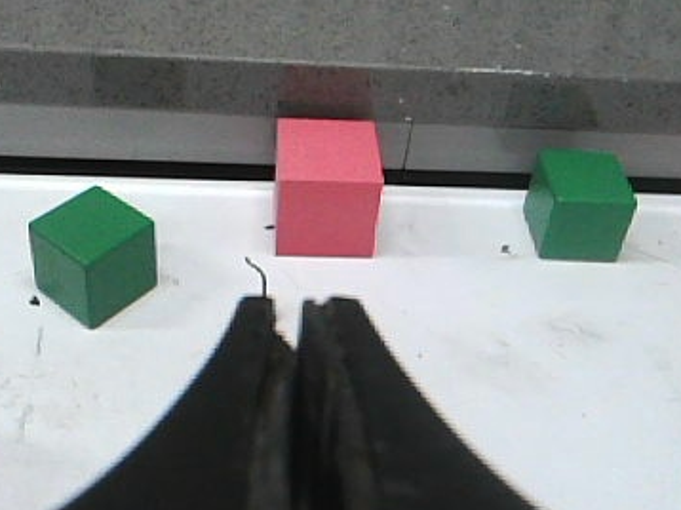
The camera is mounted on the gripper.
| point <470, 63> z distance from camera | 0.558 meters. |
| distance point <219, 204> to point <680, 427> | 0.288 meters. |
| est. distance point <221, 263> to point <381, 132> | 0.132 meters. |
